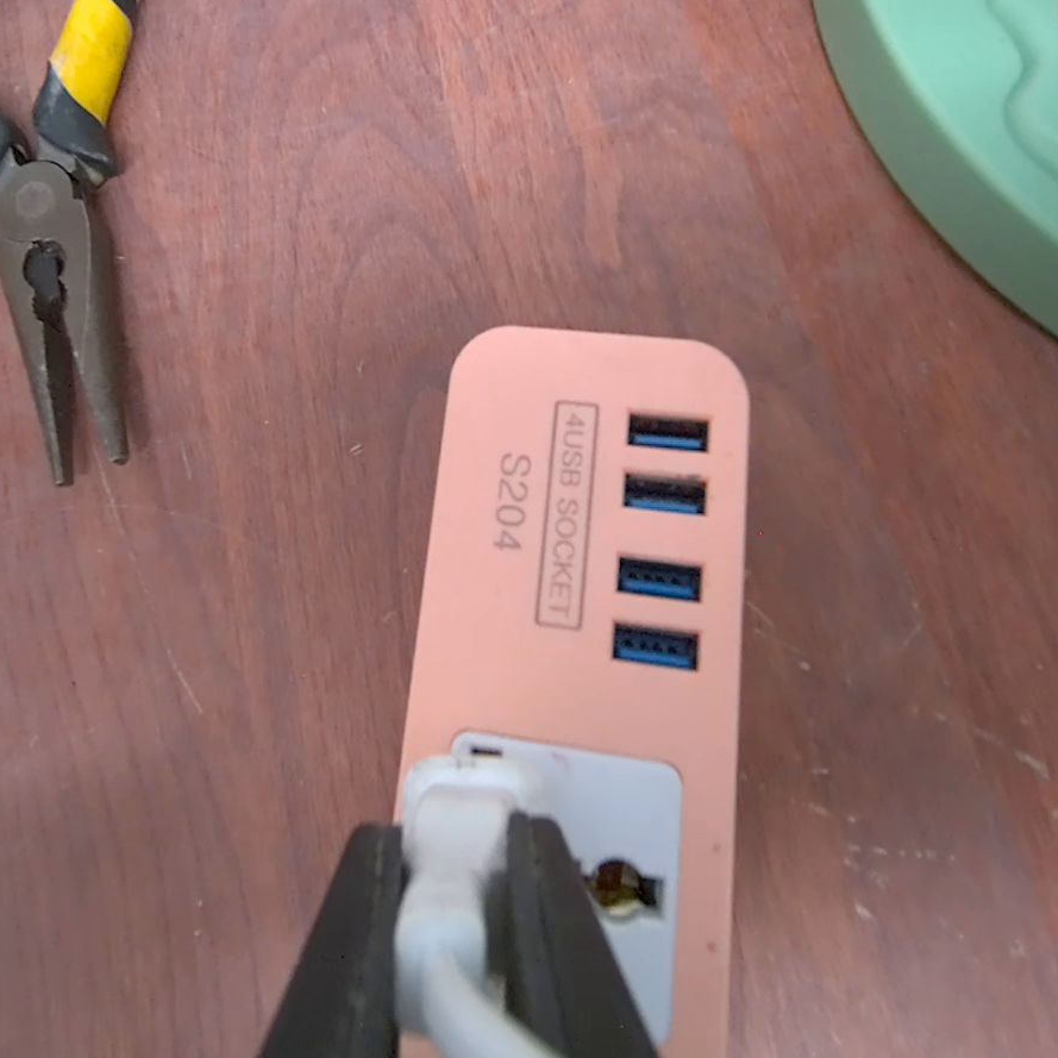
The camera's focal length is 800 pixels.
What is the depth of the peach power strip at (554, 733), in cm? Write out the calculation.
True span ≈ 4.5 cm
Edges: (405, 729), (737, 738)
Span in the image = √((737 − 405)² + (738 − 729)²) = 332 px
Depth = focal length × true span ÷ span in the image = 800 × 4.5 ÷ 332 = 10.8 cm
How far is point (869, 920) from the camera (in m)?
0.14
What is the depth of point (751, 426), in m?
0.16
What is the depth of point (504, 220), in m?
0.18
